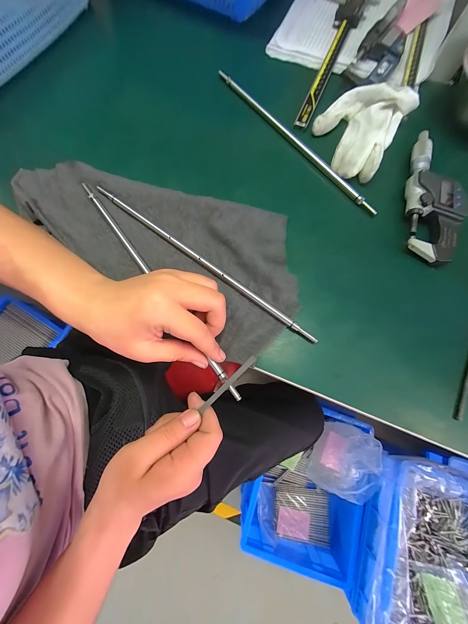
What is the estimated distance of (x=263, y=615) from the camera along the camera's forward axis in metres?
1.026

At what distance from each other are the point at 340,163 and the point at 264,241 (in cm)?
12.9

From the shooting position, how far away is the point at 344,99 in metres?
0.278

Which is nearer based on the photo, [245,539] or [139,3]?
[139,3]

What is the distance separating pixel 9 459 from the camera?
191 mm

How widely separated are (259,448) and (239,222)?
358 millimetres

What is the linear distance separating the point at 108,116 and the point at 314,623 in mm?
1987

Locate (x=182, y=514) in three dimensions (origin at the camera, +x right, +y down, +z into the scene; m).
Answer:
(-0.080, 0.313, 0.350)

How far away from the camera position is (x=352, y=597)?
1.814 feet

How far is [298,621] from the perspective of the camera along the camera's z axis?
1.033m

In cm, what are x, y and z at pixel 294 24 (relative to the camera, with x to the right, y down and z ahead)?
(8.7, -41.6, 32.6)

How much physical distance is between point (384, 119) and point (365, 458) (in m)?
0.642

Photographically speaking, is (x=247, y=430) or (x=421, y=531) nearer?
(x=247, y=430)

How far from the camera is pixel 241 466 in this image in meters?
0.368

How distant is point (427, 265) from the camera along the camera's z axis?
0.750 feet

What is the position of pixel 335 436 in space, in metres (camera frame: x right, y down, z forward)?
(0.301, 0.370, 0.672)

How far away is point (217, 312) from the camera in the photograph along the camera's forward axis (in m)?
0.184

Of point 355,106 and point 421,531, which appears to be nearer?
point 355,106

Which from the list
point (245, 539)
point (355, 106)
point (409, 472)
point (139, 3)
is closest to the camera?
point (355, 106)

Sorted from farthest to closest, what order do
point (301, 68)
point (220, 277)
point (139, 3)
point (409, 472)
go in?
point (409, 472)
point (139, 3)
point (301, 68)
point (220, 277)

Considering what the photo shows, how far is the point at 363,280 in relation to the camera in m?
0.230

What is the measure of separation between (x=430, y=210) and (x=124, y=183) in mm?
321

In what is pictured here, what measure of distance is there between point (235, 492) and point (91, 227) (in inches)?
36.93
